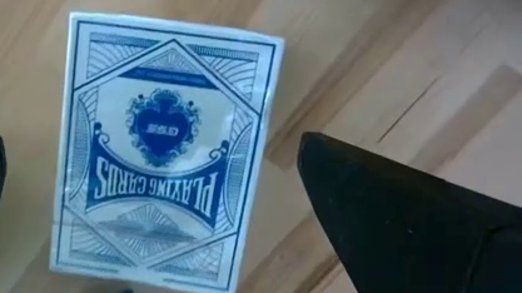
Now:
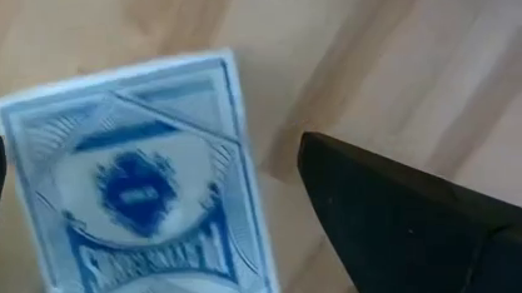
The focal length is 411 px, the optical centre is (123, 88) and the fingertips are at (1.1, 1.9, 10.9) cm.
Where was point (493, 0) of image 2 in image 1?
[485, 38]
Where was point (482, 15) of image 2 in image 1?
[472, 48]
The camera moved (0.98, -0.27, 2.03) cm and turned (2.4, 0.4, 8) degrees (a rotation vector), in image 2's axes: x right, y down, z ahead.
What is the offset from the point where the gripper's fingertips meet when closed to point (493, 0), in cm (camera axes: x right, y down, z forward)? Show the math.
Match in image 1: (485, 38)
Lens distortion: small
Without the rotation = (485, 38) rotated by (-2.4, -0.4, -8) degrees = (468, 7)
Disparity in x = 468 − 493 = -25 px
Pixels from centre = 468 − 123 = 345 px
Depth = (focal length × move right − pixels from centre × move ahead) ÷ disparity = (411 × 0.98 − 345 × 2.03) ÷ (-25) = (402.78 − 700.35) ÷ (-25) = -297.57 ÷ (-25) = 11.9 cm
Right of the camera ≈ 10.9 cm
Down from the camera ≈ -2.6 cm
From the fingertips = (right, down, depth) − fingertips = (10.9, -2.6, 11.9) − (1.1, 1.9, 10.9) = (9.8, -4.5, 1.0) cm
Between the fingers? no
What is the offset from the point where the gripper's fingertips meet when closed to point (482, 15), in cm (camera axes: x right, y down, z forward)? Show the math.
Match in image 1: (472, 48)
Lens distortion: small
Without the rotation = (472, 48) rotated by (-2.4, -0.4, -8) degrees = (458, 18)
Disparity in x = 458 − 482 = -24 px
Pixels from centre = 458 − 123 = 335 px
Depth = (focal length × move right − pixels from centre × move ahead) ÷ disparity = (411 × 0.98 − 335 × 2.03) ÷ (-24) = (402.78 − 680.05) ÷ (-24) = -277.27 ÷ (-24) = 11.6 cm
Right of the camera ≈ 10.3 cm
Down from the camera ≈ -2.1 cm
From the fingertips = (right, down, depth) − fingertips = (10.3, -2.1, 11.6) − (1.1, 1.9, 10.9) = (9.2, -4.0, 0.7) cm
Between the fingers? no
